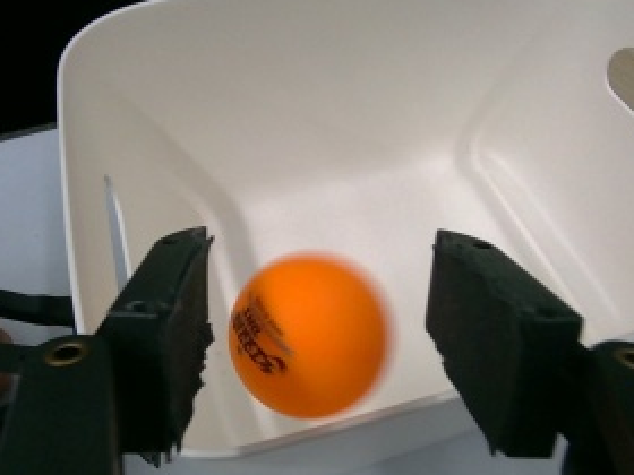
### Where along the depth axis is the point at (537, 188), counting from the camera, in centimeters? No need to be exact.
32 cm.

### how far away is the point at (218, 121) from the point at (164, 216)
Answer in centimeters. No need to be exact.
6 cm.

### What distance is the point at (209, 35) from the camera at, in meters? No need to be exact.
0.22 m.

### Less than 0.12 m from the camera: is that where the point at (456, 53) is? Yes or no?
No.

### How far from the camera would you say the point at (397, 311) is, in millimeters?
289 mm.

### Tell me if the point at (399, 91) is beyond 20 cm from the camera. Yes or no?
Yes.

